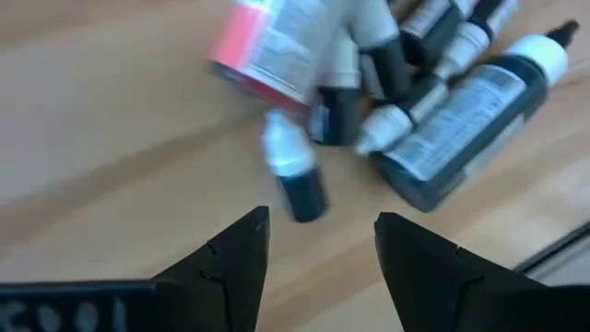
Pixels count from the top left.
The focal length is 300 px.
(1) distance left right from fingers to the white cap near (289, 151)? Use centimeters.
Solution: Probably 1.3 centimeters left.
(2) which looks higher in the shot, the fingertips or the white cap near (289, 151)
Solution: In the shot, the white cap near (289, 151) appears higher than the fingertips.
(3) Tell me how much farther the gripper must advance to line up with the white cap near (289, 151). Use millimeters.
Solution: That'd be 12 millimeters.
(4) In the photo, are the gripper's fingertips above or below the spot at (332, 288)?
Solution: The gripper's fingertips appear above the spot at (332, 288) in the photo.
